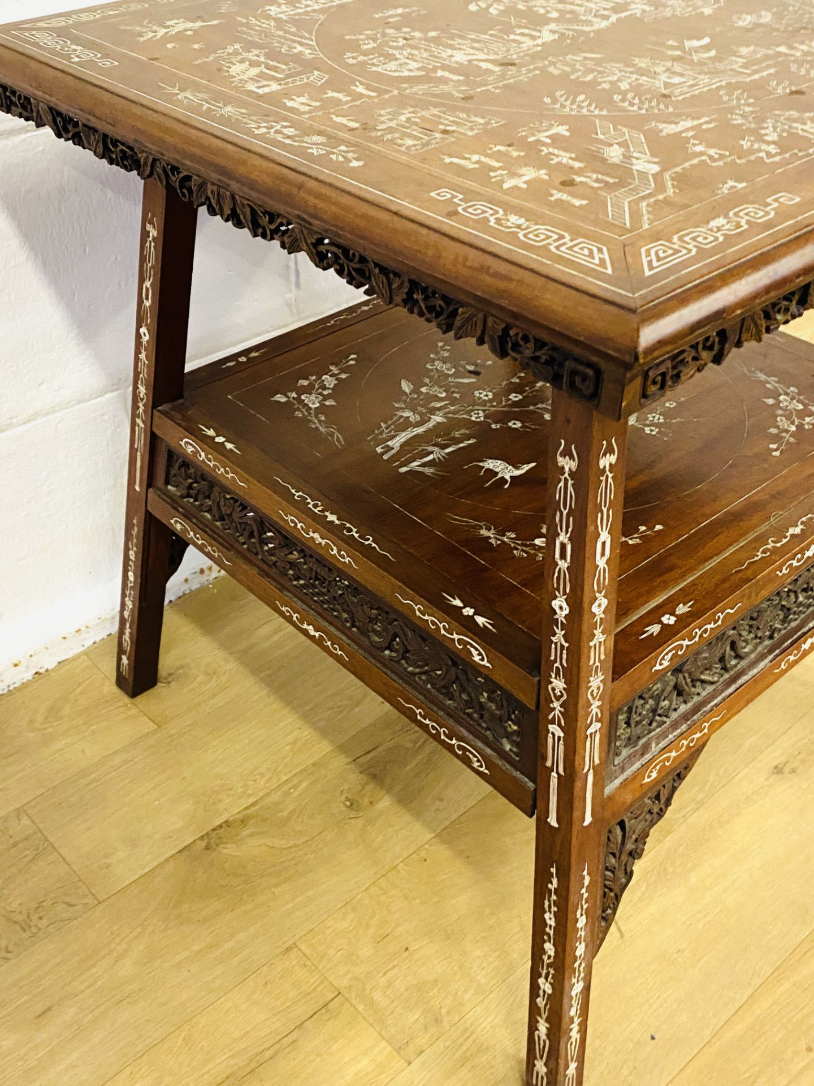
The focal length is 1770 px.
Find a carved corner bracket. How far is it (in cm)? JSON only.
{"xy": [634, 841], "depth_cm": 156.8}
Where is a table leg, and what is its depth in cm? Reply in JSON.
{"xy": [151, 393], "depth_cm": 180.4}
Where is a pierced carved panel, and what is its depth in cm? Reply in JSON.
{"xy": [356, 611], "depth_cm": 166.9}
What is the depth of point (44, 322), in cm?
192.6
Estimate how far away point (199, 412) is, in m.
1.796
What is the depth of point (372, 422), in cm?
177.7
